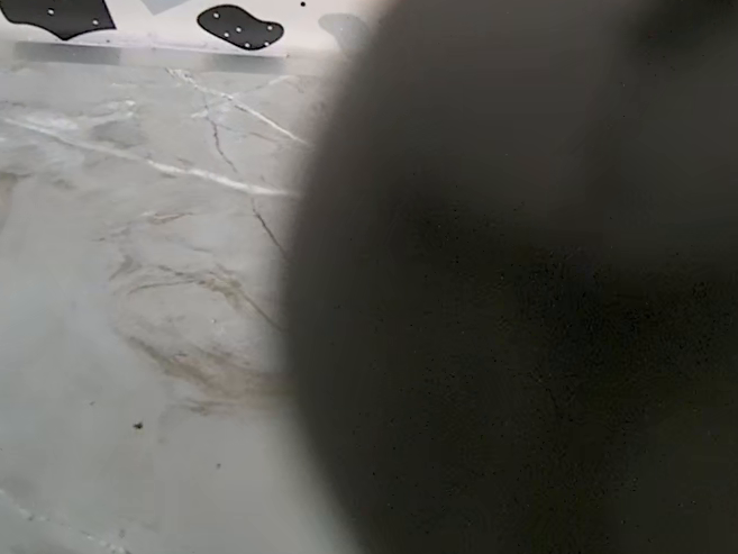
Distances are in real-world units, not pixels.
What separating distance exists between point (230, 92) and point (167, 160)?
60mm

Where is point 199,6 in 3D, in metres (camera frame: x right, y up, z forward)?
(-0.100, 0.159, 0.498)

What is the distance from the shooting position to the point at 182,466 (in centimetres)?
32.6

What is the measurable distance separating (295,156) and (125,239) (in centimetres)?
9.2

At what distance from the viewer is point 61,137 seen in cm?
43.4

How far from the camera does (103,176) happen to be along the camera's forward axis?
0.419 metres

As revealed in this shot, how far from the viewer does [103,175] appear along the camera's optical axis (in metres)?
0.419

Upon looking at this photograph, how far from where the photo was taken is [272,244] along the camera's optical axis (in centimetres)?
39.6

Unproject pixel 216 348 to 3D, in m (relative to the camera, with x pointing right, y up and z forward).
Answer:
(-0.060, -0.026, 0.358)

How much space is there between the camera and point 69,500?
31.9 centimetres

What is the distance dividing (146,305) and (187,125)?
115 millimetres

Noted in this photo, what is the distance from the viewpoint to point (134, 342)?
1.181 feet

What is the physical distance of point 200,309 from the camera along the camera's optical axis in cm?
37.2

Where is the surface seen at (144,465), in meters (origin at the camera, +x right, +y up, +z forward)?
(-0.078, -0.063, 0.326)

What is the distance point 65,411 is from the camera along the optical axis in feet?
1.118
